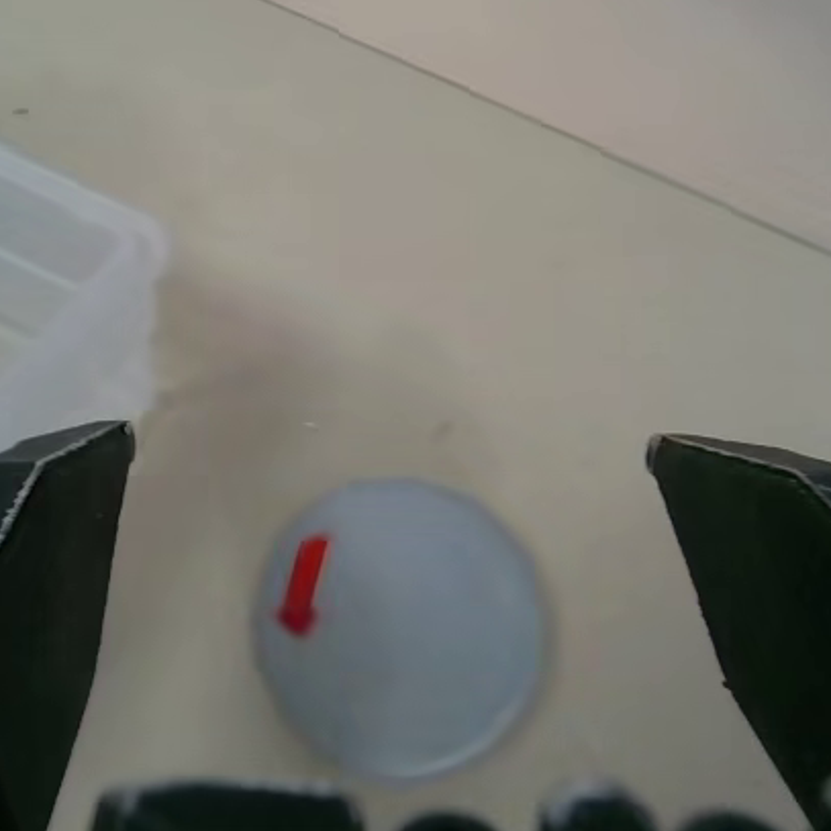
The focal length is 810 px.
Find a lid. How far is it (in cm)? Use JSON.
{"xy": [401, 623], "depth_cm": 25.9}
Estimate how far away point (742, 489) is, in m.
0.082
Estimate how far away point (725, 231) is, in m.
0.373
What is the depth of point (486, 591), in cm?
26.5
